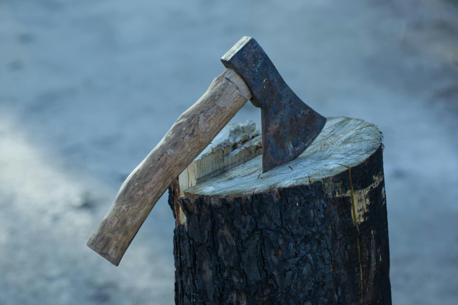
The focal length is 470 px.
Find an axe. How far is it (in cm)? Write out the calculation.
Location: (202, 129)
Opposite edges: (89, 241), (283, 82)
Size in pixels = √((283 − 89)² + (241 − 82)²) = 251 px
Actual size ≈ 30.1 cm
Depth = focal length × actual size / size in pixels = 470 × 30.1 / 251 = 56.4 cm
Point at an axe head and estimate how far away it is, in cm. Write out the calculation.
Location: (274, 105)
Opposite edges: (240, 40), (299, 154)
Size in pixels = √((299 − 240)² + (154 − 40)²) = 128 px
Actual size ≈ 16.5 cm
Depth = focal length × actual size / size in pixels = 470 × 16.5 / 128 = 60.6 cm
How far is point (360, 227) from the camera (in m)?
0.551
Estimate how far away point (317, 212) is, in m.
0.521
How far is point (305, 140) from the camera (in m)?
0.621
